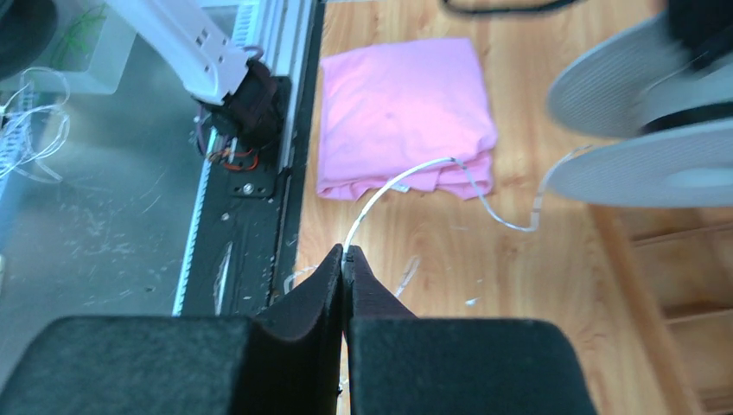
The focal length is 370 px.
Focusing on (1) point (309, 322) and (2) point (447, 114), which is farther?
(2) point (447, 114)

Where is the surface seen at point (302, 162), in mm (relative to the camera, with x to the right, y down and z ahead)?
(-88, -63, 544)

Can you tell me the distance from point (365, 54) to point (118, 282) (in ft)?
1.578

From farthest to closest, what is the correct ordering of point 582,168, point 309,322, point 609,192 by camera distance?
point 609,192, point 582,168, point 309,322

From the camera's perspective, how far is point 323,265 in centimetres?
11.8

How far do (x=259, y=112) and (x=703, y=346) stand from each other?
1.871ft

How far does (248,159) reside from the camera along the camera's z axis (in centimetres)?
53.9

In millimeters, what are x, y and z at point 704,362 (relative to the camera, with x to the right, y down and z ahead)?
(370, 171, 401)

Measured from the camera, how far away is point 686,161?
20.4cm

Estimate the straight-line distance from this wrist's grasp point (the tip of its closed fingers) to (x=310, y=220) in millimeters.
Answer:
369

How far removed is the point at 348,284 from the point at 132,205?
1.851ft

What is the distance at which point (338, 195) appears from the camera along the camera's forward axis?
507 millimetres

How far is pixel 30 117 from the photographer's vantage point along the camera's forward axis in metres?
0.625

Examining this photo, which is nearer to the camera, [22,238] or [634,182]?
[634,182]

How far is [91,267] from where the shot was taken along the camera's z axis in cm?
52.9

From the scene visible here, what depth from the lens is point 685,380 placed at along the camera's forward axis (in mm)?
361

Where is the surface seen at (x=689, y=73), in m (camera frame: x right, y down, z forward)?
(0.190, -0.077, 0.215)

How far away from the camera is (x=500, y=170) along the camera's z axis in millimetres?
499

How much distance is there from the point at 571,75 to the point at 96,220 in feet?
2.064

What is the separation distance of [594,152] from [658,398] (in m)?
0.356

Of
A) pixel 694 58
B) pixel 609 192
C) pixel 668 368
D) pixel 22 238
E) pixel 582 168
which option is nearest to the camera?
pixel 694 58

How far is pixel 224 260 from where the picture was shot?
1.656 ft

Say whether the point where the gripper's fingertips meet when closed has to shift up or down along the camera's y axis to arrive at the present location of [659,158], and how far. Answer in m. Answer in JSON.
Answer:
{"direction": "up", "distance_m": 0.045}

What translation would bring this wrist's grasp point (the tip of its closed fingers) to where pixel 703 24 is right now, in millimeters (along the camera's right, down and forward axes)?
(145, -93, 2)

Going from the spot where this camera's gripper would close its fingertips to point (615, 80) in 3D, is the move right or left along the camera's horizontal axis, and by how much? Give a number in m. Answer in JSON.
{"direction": "right", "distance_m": 0.168}

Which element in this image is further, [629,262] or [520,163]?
[520,163]

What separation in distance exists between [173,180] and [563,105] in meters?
0.518
